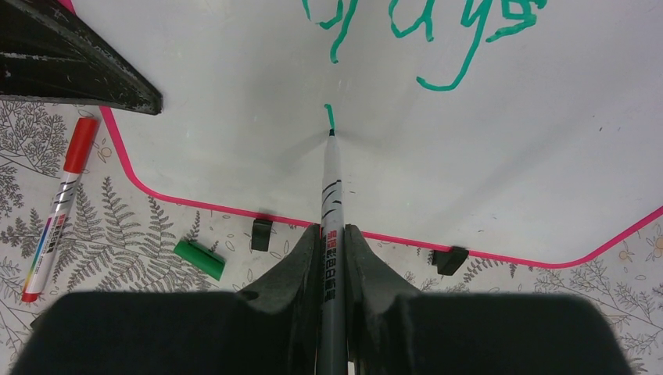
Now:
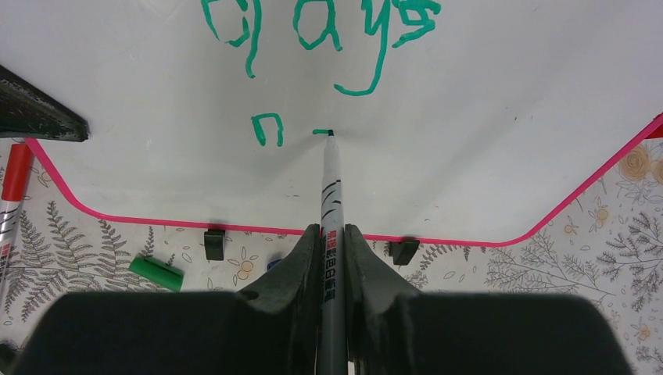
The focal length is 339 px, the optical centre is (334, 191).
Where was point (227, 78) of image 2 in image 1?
[310, 61]
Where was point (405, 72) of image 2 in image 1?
[493, 68]
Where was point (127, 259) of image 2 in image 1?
[171, 241]
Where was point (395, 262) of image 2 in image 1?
[439, 271]
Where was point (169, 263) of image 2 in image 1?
[212, 249]
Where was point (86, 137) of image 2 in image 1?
[159, 110]
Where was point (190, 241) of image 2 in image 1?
[235, 230]
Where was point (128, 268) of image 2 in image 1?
[172, 250]
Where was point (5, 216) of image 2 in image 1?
[65, 187]
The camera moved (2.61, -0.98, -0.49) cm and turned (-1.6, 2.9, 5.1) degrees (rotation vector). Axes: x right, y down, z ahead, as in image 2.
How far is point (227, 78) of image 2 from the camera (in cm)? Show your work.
Same point in image 1: (310, 61)
Lens distortion: small
Without the rotation = (310, 61) rotated by (1.6, -2.9, -5.1) degrees = (280, 53)
Parallax in x = 280 - 227 = 53 px
Pixels from centre = 280 - 334 = -54 px
Depth = (focal length * move right - pixels from centre * move ahead) / parallax = (339 * 2.61 - (-54) * (-0.49)) / 53 = (884.79 - 26.46) / 53 = 858.33 / 53 = 16.2 cm
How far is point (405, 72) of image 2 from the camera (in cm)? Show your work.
Same point in image 1: (493, 68)
Lens distortion: small
Without the rotation = (493, 68) rotated by (1.6, -2.9, -5.1) degrees = (462, 47)
Parallax in x = 462 - 405 = 57 px
Pixels from centre = 462 - 334 = 128 px
Depth = (focal length * move right - pixels from centre * move ahead) / parallax = (339 * 2.61 - 128 * (-0.49)) / 57 = (884.79 - (-62.72)) / 57 = 947.51 / 57 = 16.6 cm
